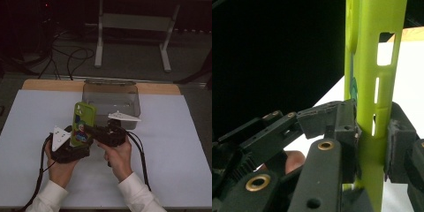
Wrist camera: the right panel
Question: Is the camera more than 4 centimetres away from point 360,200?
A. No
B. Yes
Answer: B

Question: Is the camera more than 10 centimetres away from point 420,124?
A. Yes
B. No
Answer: A

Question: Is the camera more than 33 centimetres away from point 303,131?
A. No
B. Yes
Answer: A

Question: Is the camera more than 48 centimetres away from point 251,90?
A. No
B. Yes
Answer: B

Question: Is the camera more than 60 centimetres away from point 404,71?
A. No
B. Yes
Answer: A

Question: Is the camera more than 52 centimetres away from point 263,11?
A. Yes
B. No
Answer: A

